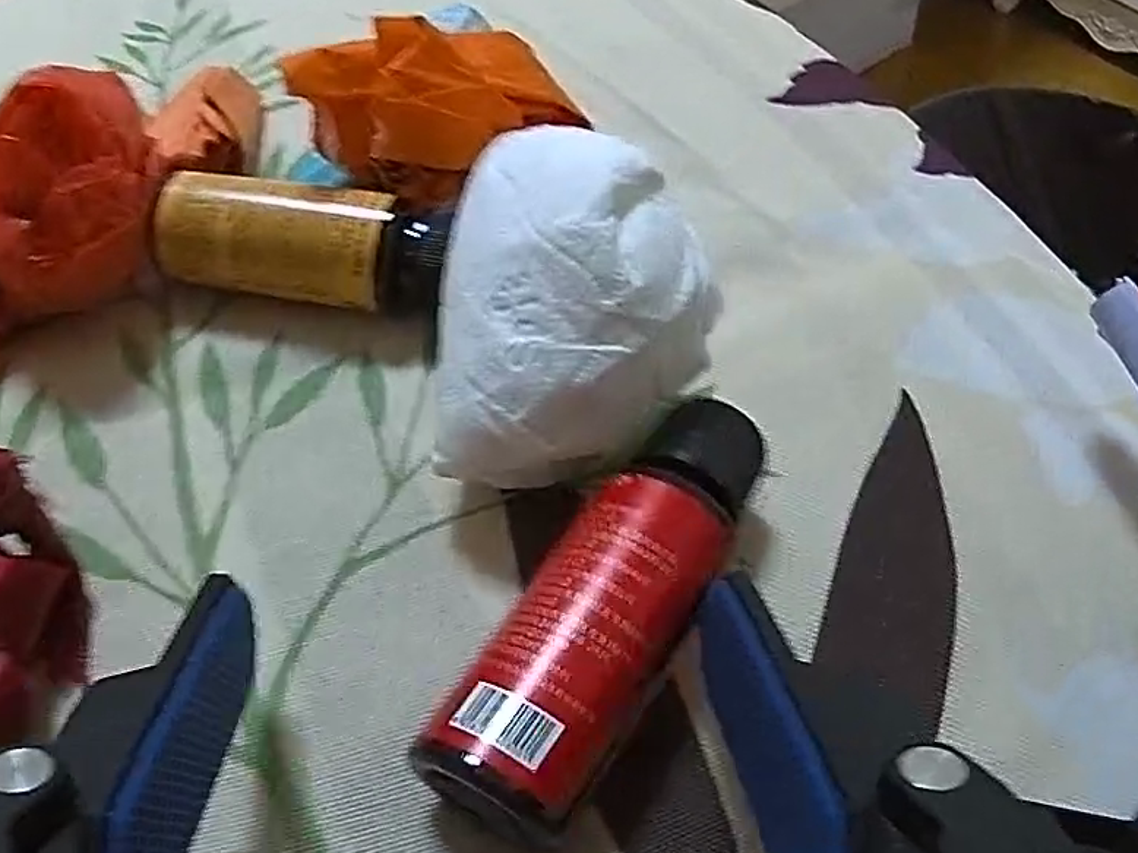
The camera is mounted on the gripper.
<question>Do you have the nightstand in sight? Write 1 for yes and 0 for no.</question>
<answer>0</answer>
